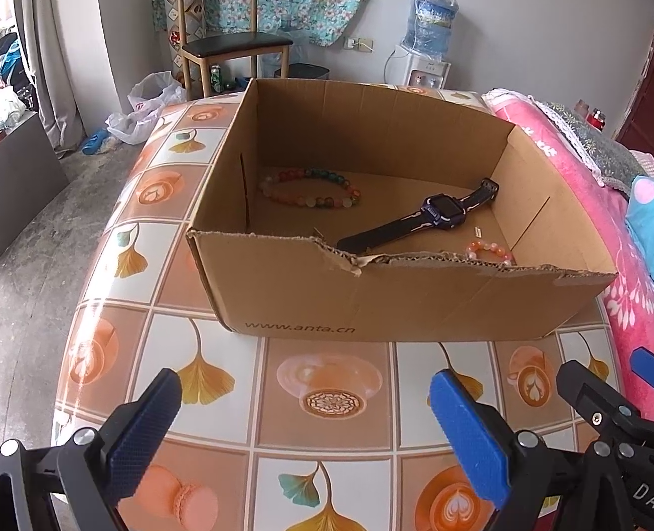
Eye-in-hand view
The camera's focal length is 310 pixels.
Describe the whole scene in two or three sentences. An open cardboard box sits on a table covered with a tiled pattern of leaves and cups, and inside it are a dark watch and two beaded bracelets. Black gripper arms with blue pads reach in from the bottom corners. Behind the table are a wooden chair, white plastic bags and a water dispenser, with pink bedding to the right.
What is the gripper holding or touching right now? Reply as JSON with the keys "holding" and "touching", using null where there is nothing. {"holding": null, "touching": null}
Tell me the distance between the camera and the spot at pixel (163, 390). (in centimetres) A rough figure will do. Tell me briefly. 9 centimetres or so.
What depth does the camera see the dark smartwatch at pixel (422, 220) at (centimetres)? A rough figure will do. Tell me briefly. Maybe 30 centimetres.
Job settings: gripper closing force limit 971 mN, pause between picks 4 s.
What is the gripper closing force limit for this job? The gripper closing force limit is 971 mN.
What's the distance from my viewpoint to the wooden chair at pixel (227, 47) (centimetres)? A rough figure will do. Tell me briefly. 91 centimetres, roughly.
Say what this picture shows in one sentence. Robot grippers are in front of an open cardboard box holding a watch and two beaded bracelets on a patterned table.
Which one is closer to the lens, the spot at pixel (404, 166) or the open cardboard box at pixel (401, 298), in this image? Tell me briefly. It's the open cardboard box at pixel (401, 298).
